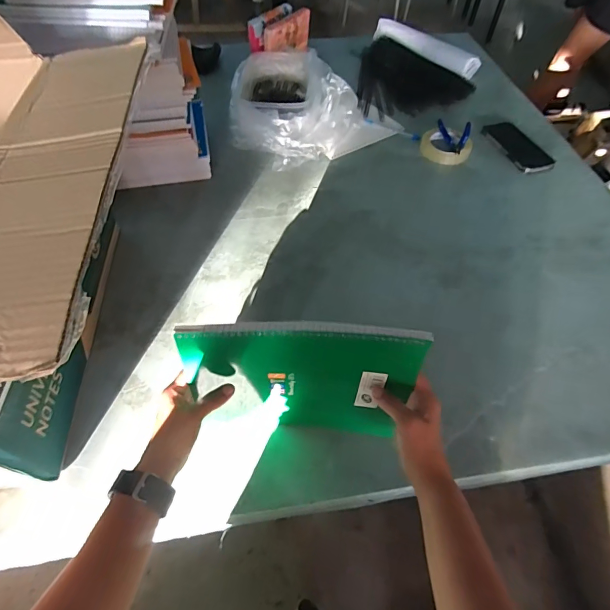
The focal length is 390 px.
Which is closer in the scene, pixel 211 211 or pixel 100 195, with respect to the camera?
pixel 100 195

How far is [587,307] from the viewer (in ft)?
2.089

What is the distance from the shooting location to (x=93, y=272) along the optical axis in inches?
23.20

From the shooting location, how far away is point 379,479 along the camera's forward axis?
48.6 centimetres

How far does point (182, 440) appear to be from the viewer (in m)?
0.404

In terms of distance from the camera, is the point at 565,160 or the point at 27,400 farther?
the point at 565,160

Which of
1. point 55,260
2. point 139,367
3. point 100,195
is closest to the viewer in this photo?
point 55,260

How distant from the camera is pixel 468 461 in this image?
0.510 m

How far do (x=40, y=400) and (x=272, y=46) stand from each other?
0.946 meters

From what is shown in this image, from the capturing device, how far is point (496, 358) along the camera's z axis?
1.962 ft

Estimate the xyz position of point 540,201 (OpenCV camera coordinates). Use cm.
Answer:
(46.5, -20.5, 79.1)

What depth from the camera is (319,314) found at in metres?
0.626

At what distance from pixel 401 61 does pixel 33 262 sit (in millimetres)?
1065

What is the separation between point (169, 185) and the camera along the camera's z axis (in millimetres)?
758

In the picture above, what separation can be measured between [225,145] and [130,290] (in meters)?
0.412

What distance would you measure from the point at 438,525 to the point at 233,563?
3.266ft

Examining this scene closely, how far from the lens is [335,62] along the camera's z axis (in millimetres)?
1056

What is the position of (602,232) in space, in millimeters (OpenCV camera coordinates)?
(550, -136, 746)

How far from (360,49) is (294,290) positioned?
0.805 m

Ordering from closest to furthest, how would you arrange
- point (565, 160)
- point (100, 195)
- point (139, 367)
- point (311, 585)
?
point (100, 195)
point (139, 367)
point (565, 160)
point (311, 585)

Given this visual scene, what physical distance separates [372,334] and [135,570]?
0.300m

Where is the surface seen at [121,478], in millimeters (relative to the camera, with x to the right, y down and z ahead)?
(-187, 176, 397)

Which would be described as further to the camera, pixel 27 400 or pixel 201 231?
pixel 201 231
